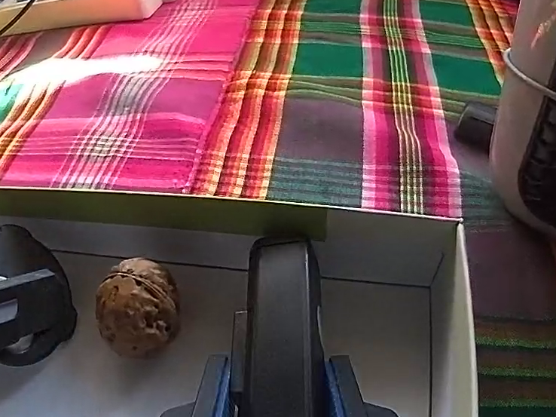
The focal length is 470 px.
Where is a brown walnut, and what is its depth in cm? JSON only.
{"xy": [135, 304], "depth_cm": 11.8}
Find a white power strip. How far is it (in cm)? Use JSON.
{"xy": [59, 1], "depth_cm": 26.8}
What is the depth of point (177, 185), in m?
0.180
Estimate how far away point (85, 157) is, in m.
0.194
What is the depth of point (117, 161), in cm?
19.1
